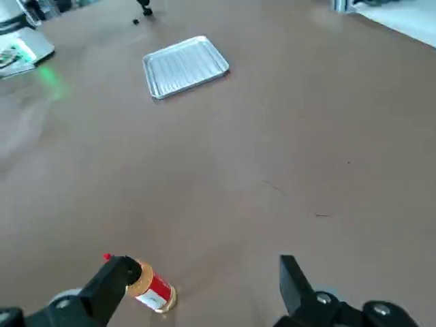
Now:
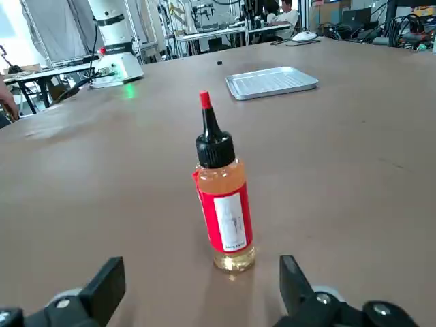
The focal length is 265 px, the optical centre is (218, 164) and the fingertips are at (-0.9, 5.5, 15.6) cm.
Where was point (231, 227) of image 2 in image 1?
[153, 301]
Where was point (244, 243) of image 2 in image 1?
[165, 301]
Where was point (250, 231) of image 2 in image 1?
[167, 293]
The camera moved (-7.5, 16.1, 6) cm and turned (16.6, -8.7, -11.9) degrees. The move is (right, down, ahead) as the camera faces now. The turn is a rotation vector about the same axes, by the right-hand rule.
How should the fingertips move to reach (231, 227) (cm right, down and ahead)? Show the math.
Same point in image 1: (153, 301)
Lens distortion: small
With the camera's turn undone = (153, 301) rotated by (-16.6, 8.7, 11.9) degrees = (145, 393)
Parallax in y = 393 - 227 = 166 px
Pixels from centre = 393 - 164 = 229 px
Depth = (focal length * move down - pixels from centre * move ahead) / parallax = (265 * 16.1 - 229 * 6) / 166 = (4266.5 - 1374) / 166 = 2892.5 / 166 = 17.4 cm
Right of the camera = (x - centre x) * depth / focal length = (231 - 218) * 17.4 / 265 = 0.9 cm
Down from the camera = (y - centre y) * depth / focal length = (227 - 164) * 17.4 / 265 = 4.1 cm
Offset = (right, down, depth) - fingertips = (0.9, 4.1, 17.4) - (-0.9, 5.5, 15.6) = (1.8, -1.4, 1.8) cm
Between the fingers? no
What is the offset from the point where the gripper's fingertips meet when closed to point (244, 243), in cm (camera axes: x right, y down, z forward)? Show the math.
Same point in image 1: (165, 301)
Lens distortion: small
With the camera's turn undone = (165, 301) rotated by (-16.6, 8.7, 11.9) degrees = (158, 398)
Parallax in y = 398 - 243 = 155 px
Pixels from centre = 398 - 164 = 234 px
Depth = (focal length * move down - pixels from centre * move ahead) / parallax = (265 * 16.1 - 234 * 6) / 155 = (4266.5 - 1404) / 155 = 2862.5 / 155 = 18.5 cm
Right of the camera = (x - centre x) * depth / focal length = (244 - 218) * 18.5 / 265 = 1.8 cm
Down from the camera = (y - centre y) * depth / focal length = (243 - 164) * 18.5 / 265 = 5.5 cm
Offset = (right, down, depth) - fingertips = (1.8, 5.5, 18.5) - (-0.9, 5.5, 15.6) = (2.7, 0.0, 2.9) cm
Between the fingers? no
